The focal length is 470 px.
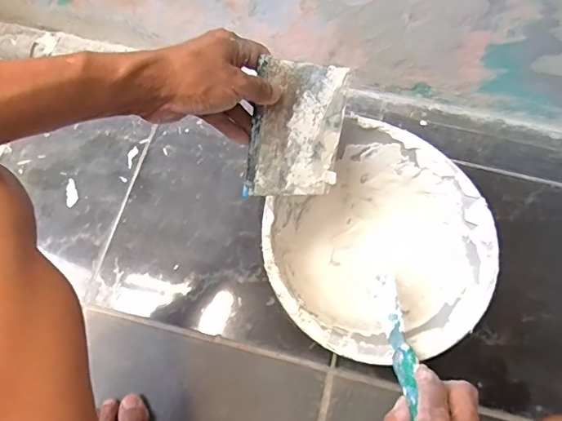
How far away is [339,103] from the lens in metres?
0.424

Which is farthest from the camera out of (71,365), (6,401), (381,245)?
(381,245)

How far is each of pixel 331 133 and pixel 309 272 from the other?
0.606 ft

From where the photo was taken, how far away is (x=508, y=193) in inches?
24.22

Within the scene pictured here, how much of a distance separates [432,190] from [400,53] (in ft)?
0.626

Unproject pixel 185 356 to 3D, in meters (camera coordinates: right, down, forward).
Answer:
(-0.108, 0.166, 0.530)

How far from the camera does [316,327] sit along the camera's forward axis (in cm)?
42.7

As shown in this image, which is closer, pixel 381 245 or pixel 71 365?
pixel 71 365

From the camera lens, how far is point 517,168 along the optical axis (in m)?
0.630

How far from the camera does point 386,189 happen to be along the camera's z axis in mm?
570

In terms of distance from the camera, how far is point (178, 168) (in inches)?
24.25

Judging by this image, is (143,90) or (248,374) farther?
(248,374)

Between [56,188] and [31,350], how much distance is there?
40.8cm

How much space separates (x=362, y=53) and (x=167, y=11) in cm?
25.8

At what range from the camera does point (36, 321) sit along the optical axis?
0.251 meters

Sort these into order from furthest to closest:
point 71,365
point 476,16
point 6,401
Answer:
point 476,16 → point 71,365 → point 6,401

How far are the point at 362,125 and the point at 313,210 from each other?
122mm

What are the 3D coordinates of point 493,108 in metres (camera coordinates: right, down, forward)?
(0.292, -0.141, 0.639)

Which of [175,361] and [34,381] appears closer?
[34,381]

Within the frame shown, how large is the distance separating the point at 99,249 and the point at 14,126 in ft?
1.181

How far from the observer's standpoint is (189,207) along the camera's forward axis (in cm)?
59.8

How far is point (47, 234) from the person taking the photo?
0.583m

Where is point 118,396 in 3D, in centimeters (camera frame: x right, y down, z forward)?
(-18.0, 20.7, 51.6)
